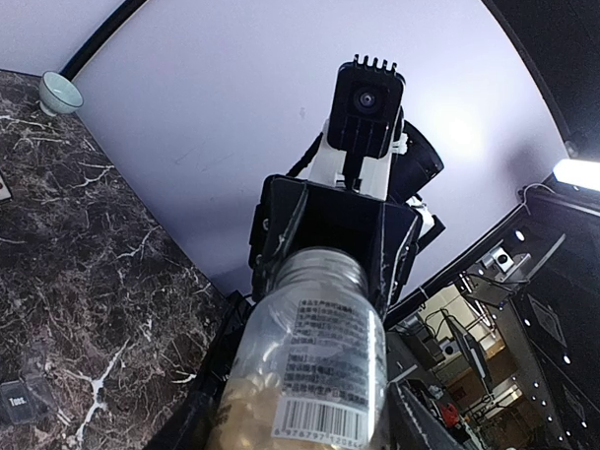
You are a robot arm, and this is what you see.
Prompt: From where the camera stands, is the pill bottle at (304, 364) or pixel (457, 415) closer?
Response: The pill bottle at (304, 364).

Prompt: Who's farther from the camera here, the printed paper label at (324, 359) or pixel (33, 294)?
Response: Pixel (33, 294).

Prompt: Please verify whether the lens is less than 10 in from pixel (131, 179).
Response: No.

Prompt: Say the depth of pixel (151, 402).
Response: 365 mm.

